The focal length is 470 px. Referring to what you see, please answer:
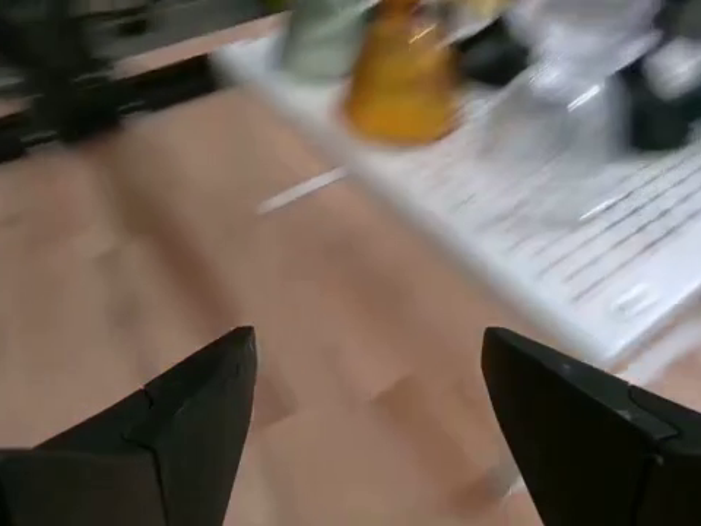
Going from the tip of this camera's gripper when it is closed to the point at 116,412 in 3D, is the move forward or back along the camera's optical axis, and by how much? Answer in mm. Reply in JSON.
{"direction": "back", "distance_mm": 44}

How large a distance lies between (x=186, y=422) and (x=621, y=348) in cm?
15.1

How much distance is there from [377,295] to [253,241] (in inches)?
5.04

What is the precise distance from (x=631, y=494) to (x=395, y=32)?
220mm

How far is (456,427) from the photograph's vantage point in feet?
1.015

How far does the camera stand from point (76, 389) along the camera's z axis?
333 mm

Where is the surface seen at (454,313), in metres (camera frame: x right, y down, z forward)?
(0.081, 0.039, 0.371)

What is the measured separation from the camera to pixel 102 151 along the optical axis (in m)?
0.544

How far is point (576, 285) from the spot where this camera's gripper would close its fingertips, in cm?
10.8

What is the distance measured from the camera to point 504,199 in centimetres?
22.0

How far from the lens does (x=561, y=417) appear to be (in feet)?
0.256

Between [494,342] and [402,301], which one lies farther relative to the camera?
[402,301]

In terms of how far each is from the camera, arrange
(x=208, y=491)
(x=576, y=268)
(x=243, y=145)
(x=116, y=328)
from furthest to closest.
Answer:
1. (x=243, y=145)
2. (x=116, y=328)
3. (x=576, y=268)
4. (x=208, y=491)

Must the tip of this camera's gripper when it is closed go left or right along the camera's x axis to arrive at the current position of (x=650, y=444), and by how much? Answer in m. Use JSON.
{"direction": "right", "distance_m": 0.031}

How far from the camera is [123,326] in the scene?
370 mm

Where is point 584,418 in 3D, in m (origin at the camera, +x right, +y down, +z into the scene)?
(0.035, 0.023, 0.072)

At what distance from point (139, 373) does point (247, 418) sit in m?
0.281

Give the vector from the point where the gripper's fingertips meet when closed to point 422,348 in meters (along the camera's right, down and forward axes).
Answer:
(0.046, 0.044, 0.241)

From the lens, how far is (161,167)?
0.517m

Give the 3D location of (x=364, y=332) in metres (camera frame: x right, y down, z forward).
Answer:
(0.010, 0.053, 0.361)

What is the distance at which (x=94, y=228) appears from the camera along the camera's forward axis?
0.450 metres

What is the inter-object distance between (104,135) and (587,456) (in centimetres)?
62.6

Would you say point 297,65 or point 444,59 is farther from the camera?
point 297,65

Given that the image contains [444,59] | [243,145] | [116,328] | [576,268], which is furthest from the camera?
[243,145]

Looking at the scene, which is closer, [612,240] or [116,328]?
[612,240]

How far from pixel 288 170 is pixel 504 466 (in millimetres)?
349

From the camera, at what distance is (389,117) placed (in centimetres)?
24.5
